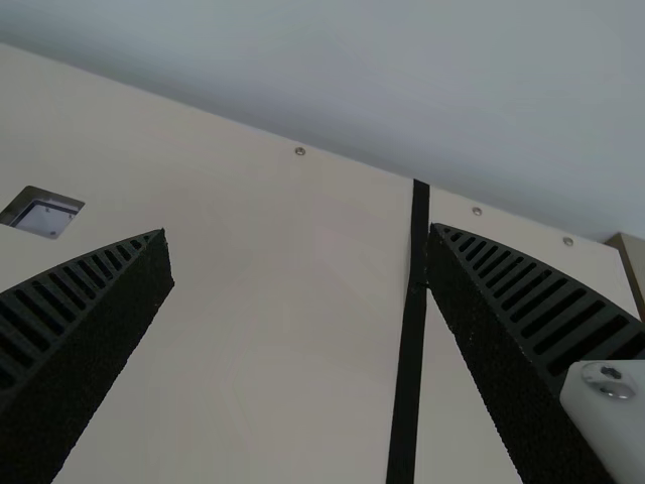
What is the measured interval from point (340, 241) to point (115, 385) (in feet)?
0.862

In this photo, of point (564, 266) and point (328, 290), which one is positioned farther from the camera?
point (564, 266)

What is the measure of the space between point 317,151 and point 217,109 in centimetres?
17.2

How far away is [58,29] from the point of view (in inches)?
21.18

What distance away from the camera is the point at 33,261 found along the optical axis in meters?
0.365

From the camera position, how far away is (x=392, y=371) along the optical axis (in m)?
0.384

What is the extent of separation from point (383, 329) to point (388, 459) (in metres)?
0.120

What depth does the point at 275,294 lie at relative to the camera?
15.85 inches

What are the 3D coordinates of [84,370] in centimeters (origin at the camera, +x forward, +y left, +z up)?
(7.9, 4.8, -2.6)

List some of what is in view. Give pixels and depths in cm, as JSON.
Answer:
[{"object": "black strip", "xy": [408, 353], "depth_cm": 39.9}]

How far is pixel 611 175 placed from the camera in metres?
0.538

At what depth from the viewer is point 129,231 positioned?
0.405 meters

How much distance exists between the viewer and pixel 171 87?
567mm

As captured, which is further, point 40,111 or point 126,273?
point 40,111

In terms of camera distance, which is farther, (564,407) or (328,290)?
(328,290)

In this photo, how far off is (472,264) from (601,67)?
48.9 centimetres

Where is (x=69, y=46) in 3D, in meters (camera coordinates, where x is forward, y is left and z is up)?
(0.553, 0.359, 0.275)

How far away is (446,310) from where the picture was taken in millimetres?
107
